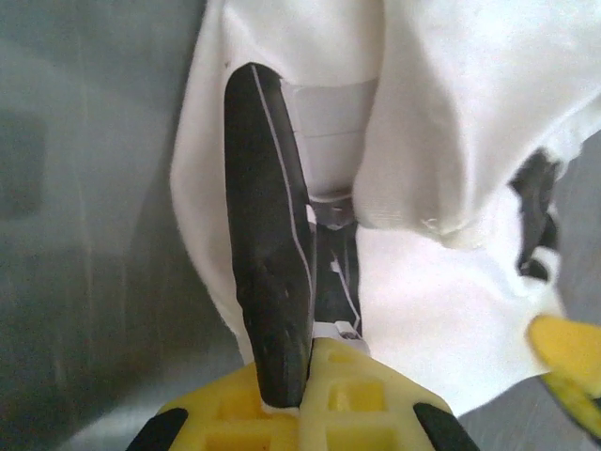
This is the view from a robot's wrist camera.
Prompt: How do I reposition the tool tip sideways and up or down so it's aimed at the cloth at pixel (443,256)? Round it.
Response: right: 2 inches, up: 0 inches

Prompt: How far does the cloth at pixel (443,256) lie from the point of view of this shot? Round it.
Response: 5 inches

